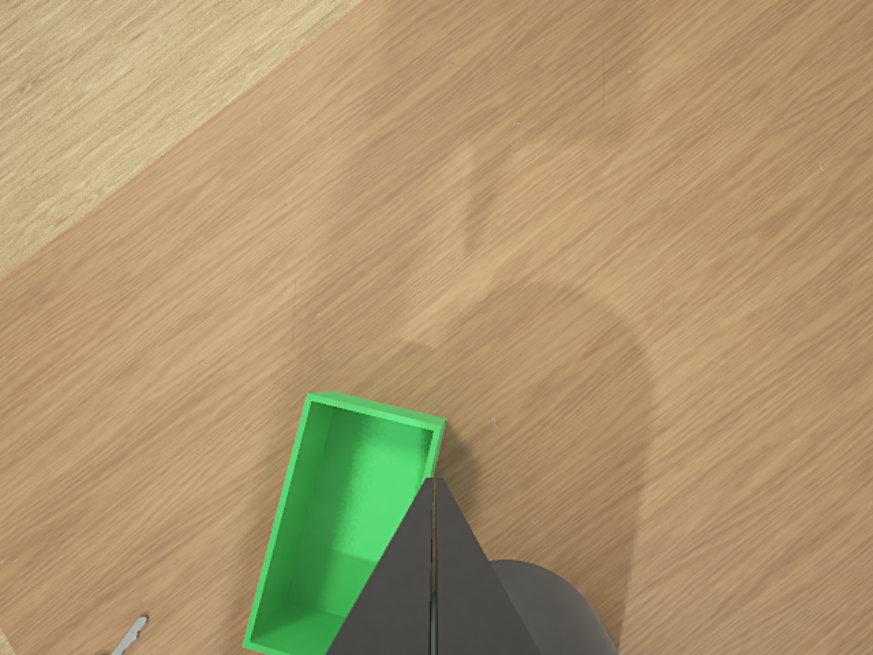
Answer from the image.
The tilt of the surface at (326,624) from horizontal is 90°.
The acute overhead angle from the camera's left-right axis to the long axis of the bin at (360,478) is 77°.
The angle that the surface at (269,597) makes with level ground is 90°.
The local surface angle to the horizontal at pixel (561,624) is 89°.
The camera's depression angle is 82°.
